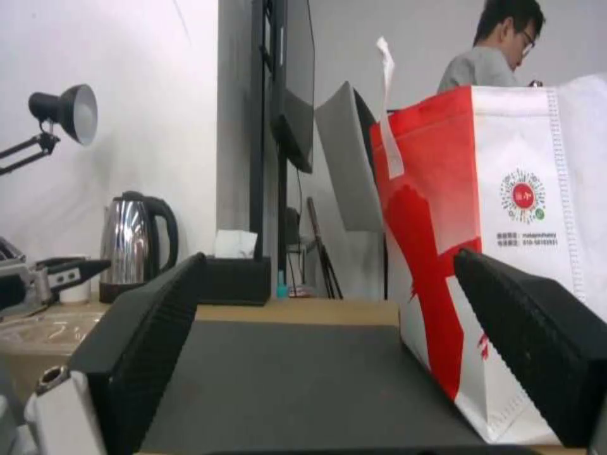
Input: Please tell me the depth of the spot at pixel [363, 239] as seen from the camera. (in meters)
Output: Roughly 3.453 meters.
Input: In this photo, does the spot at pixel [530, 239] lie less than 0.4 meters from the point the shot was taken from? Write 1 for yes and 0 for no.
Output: 1
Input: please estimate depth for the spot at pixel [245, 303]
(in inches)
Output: Depth: 33.7 inches.
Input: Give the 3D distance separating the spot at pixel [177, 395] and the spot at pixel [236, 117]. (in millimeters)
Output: They're about 849 millimeters apart.
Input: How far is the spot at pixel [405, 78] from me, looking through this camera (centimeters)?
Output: Estimated at 320.6 centimeters.
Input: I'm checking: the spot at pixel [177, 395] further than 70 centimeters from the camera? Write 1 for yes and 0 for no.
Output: 0
